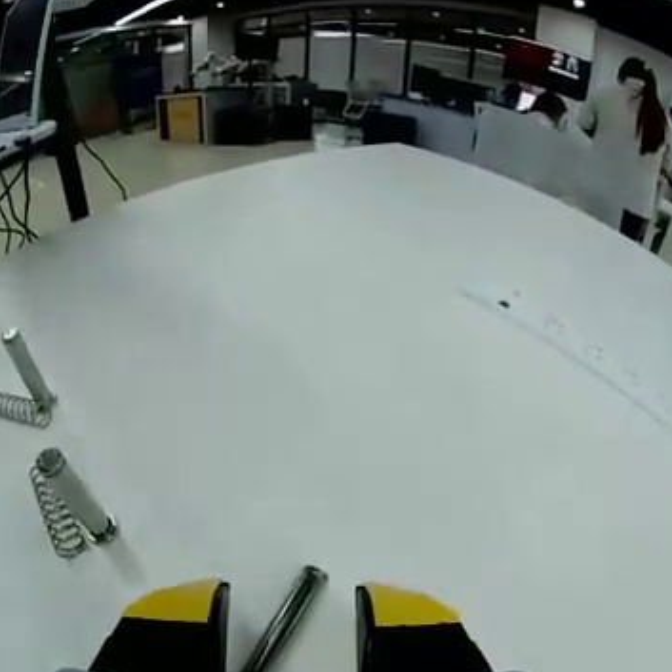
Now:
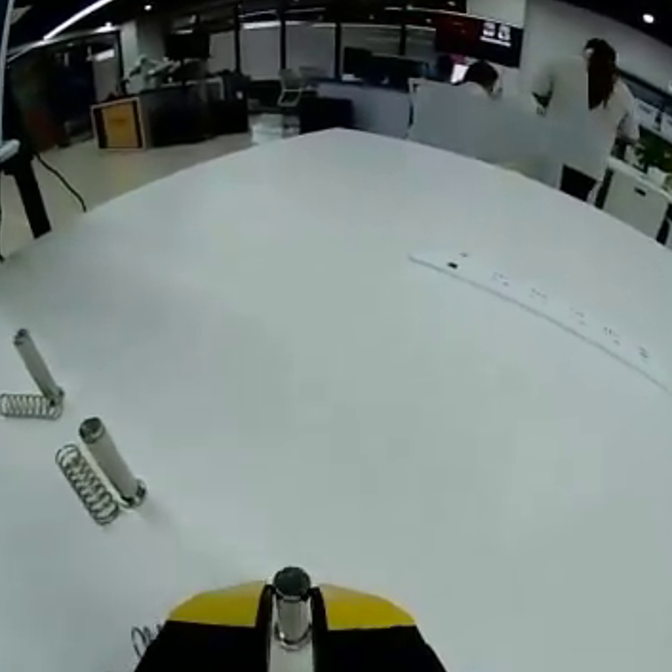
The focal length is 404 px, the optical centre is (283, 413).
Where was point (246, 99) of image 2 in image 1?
[312, 107]
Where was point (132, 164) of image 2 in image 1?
[190, 159]
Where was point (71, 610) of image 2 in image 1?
[22, 638]
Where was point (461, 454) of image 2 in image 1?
[483, 534]
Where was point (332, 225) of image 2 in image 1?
[377, 245]
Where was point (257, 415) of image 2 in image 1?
[256, 458]
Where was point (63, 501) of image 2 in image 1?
[32, 520]
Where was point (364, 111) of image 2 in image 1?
[428, 130]
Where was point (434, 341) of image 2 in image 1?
[473, 392]
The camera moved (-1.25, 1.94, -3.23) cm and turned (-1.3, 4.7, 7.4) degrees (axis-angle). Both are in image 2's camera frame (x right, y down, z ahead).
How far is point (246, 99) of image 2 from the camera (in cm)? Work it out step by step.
Match in image 1: (312, 107)
Lens distortion: too large to triangulate
Depth by eye ~ 397.8 cm
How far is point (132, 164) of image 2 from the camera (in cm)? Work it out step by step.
Match in image 1: (190, 159)
Lens distortion: too large to triangulate
Depth by eye ~ 341.4 cm
